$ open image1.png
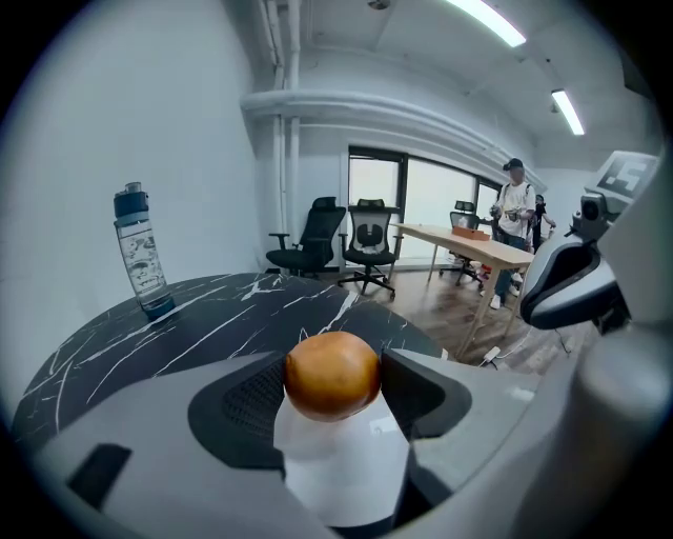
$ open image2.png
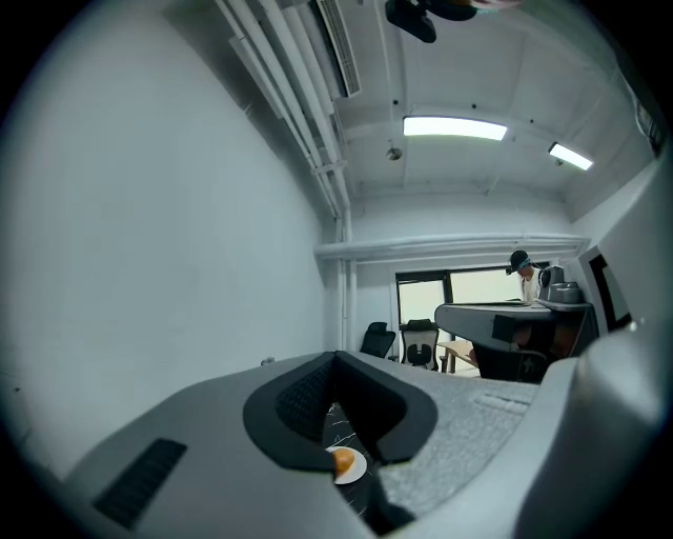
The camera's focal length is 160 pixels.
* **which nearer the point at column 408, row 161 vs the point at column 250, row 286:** the point at column 250, row 286
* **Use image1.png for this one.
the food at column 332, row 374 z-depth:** 0.071 meters
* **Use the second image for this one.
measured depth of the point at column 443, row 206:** 2.361 meters
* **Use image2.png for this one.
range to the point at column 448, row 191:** 2.410 meters
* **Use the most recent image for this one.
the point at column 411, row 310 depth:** 2.493 meters
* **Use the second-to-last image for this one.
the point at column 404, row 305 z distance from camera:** 1.607 meters
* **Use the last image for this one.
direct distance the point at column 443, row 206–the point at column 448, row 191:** 0.416 meters
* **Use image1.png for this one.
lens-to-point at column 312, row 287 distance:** 0.362 meters
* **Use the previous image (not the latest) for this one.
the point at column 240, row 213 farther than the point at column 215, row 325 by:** 1.159 meters
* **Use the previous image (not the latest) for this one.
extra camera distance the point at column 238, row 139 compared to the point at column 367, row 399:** 1.059 meters
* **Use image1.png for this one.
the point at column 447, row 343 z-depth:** 1.075 meters
